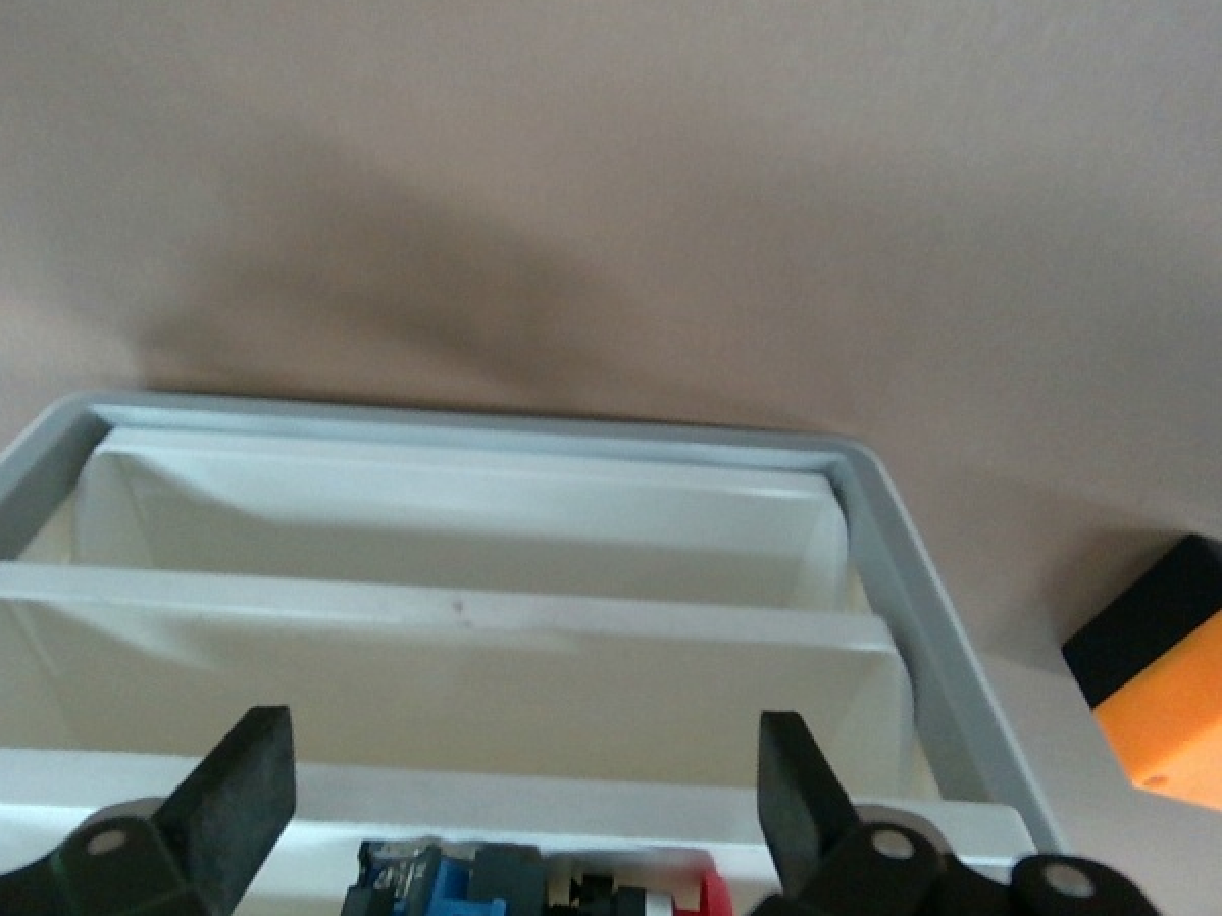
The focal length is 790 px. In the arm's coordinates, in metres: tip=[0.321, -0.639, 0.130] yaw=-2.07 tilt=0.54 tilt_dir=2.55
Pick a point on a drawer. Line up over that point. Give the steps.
Drawer: pixel (468, 631)
Spot straight below the gripper: (564, 394)
Offset right in the image ≈ -0.022 m
Offset up in the image ≈ -0.016 m
Image right, in the arm's axes = (cos(yaw), sin(yaw)) = (cos(-2.07), sin(-2.07)) = (-0.479, -0.878)
Image up, in the arm's axes = (-sin(yaw), cos(yaw)) = (0.878, -0.479)
Move = offset right × image right + offset up × image up = -0.022 × (-0.479, -0.878) + (-0.016) × (0.878, -0.479) = (-0.004, 0.027) m
Goal = tip + move = (0.321, -0.639) + (-0.004, 0.027) = (0.317, -0.612) m
Distance to move = √((-0.004)² + 0.027²) = 0.027 m
Already lined up (within 0.02 m)? 0.027 ≥ 0.02, so no
